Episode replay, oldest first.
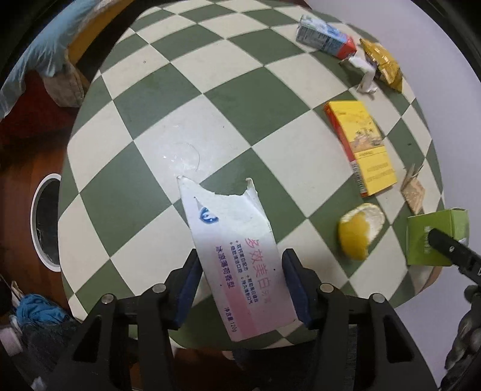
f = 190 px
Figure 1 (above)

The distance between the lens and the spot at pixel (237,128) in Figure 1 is 12.4 cm.
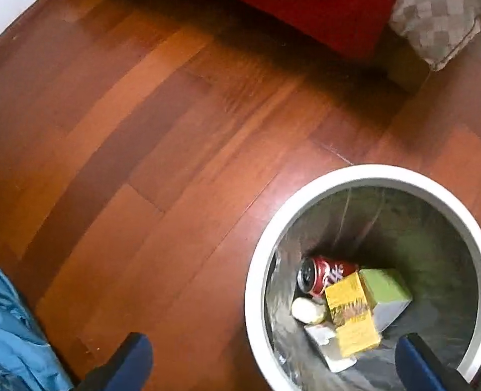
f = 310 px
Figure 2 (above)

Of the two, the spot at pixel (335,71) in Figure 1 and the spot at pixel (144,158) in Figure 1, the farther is the spot at pixel (335,71) in Figure 1.
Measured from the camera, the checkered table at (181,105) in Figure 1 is 12.2 cm away.
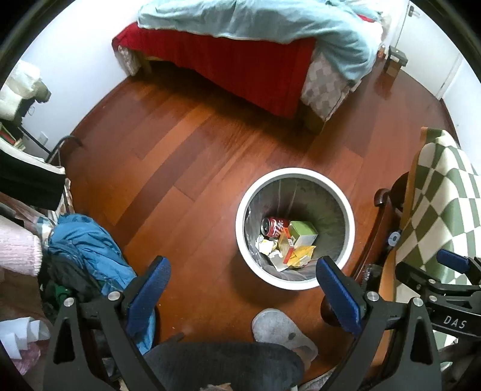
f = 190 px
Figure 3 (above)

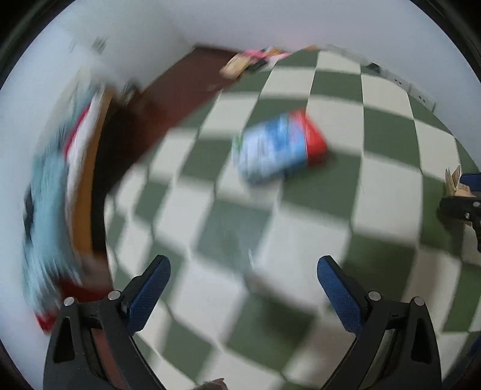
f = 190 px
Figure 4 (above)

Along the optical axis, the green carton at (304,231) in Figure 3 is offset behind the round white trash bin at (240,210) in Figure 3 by 12.2 cm.
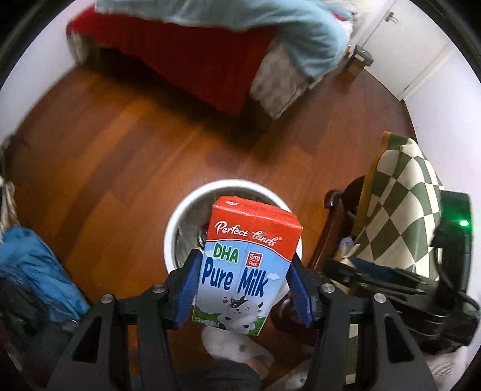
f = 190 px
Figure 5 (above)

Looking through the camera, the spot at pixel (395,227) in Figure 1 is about 12.7 cm away.
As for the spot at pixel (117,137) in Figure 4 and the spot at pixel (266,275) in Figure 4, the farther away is the spot at pixel (117,137) in Figure 4.
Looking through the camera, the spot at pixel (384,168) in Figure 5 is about 41.5 cm away.
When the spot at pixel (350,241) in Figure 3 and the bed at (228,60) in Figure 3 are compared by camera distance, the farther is the bed at (228,60) in Figure 3.
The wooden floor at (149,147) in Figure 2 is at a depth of 62.5 cm.
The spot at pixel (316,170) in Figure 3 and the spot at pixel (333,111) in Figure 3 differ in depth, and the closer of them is the spot at pixel (333,111) in Figure 3.
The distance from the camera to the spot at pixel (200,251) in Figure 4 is 18.8 cm.
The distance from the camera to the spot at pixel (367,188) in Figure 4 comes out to 14.1 cm.
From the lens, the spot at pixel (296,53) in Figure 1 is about 14.1 cm away.
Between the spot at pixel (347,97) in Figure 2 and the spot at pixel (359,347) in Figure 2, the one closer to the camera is the spot at pixel (359,347) in Figure 2.
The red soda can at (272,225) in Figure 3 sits 51.4 cm from the camera.
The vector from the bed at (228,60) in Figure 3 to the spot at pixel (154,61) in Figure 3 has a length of 99.9 cm.
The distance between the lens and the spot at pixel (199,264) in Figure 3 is 58.7 cm.
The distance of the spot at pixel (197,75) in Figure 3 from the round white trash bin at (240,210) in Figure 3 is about 109.5 cm.
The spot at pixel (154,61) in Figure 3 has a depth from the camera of 104.6 cm.
